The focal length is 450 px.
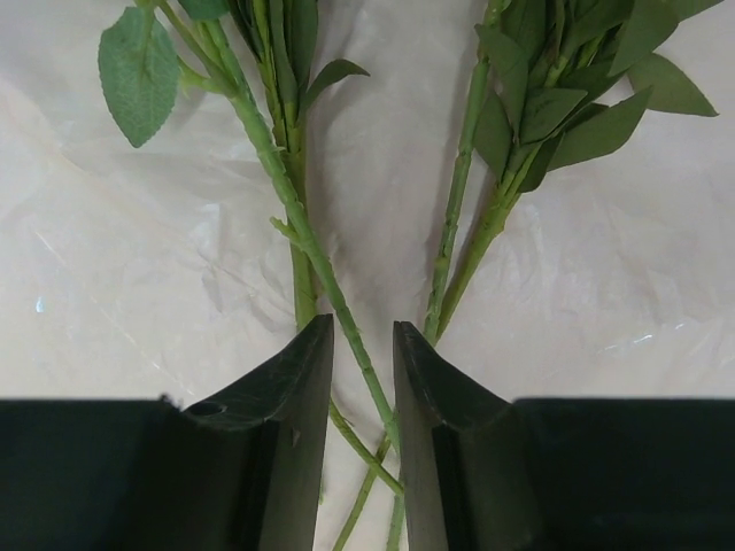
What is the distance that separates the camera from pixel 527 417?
3.4 cm

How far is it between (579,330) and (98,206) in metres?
0.180

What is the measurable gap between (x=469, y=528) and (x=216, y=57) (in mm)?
124

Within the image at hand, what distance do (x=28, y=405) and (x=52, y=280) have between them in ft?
0.509

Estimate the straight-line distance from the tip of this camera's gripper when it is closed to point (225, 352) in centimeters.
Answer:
6.0

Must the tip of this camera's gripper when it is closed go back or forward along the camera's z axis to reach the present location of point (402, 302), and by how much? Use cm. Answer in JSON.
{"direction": "forward", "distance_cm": 1.9}

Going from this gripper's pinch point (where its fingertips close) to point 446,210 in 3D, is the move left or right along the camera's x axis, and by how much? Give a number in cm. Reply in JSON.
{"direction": "right", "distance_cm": 2.9}

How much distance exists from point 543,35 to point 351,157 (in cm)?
6.6

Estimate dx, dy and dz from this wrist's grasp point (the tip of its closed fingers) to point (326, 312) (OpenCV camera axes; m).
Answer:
(-0.013, -0.004, 0.017)

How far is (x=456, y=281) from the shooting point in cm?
16.3

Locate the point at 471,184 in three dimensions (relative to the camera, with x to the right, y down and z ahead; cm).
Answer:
(3.4, -3.1, 15.1)

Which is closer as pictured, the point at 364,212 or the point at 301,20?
the point at 301,20

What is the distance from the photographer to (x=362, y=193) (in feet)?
0.502

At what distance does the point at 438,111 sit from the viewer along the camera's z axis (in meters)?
0.144

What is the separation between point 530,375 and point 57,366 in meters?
0.186

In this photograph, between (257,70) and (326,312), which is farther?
(326,312)

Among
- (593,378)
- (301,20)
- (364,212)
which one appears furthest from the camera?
(593,378)

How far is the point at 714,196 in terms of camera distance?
0.155 meters

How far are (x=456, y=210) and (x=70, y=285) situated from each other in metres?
0.141

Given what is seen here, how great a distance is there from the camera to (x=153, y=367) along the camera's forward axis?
17.6cm

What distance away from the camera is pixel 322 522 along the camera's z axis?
0.208 meters

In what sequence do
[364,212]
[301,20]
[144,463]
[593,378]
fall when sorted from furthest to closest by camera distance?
[593,378] → [364,212] → [301,20] → [144,463]

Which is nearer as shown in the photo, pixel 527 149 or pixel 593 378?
pixel 527 149

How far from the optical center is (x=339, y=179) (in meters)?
0.151

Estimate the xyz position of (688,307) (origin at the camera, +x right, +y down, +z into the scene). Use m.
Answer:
(0.120, 0.012, 0.167)

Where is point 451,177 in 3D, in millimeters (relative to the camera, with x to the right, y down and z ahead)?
(28, -33, 152)

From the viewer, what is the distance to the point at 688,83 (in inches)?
4.98
